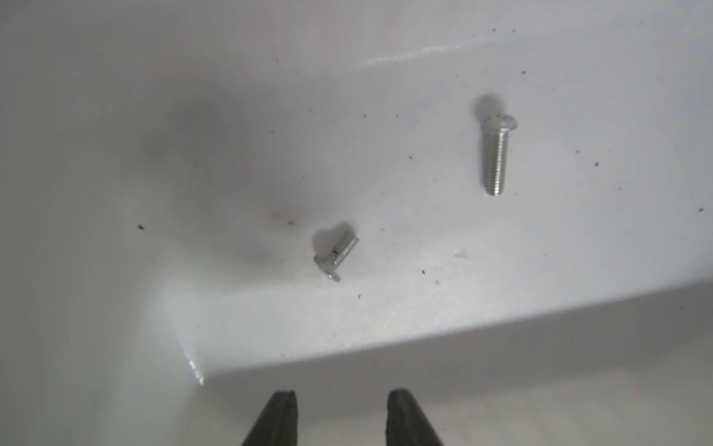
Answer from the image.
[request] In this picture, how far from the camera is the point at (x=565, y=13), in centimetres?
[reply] roughly 8.9 centimetres
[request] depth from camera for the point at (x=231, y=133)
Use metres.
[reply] roughly 0.095 metres
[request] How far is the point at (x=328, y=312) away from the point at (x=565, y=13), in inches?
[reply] roughly 4.2 inches
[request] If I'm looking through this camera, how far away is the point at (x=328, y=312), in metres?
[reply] roughly 0.116 metres
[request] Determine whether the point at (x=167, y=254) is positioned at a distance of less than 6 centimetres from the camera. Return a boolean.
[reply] false
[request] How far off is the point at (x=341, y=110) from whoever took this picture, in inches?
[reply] roughly 3.7 inches
